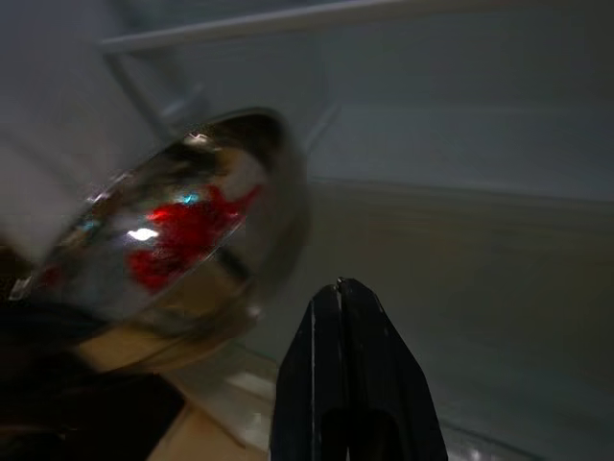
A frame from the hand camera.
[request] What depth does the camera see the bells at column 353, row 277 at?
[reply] not in frame
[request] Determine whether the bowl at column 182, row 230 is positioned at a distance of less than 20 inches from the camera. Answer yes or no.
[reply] yes
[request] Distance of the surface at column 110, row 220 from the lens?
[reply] 10.7 inches
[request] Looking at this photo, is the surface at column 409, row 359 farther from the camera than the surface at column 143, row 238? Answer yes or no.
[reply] no
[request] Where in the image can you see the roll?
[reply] roll not found
